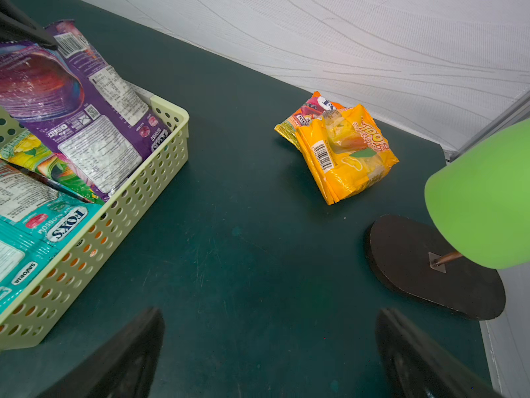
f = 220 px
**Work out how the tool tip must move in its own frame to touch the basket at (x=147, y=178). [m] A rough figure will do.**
Left by 0.15 m / down by 0.02 m / forward by 0.20 m.

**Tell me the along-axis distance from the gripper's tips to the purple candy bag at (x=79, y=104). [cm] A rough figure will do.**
19 cm.

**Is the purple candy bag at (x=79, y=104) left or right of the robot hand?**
Left.

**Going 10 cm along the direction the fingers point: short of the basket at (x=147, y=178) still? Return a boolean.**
True

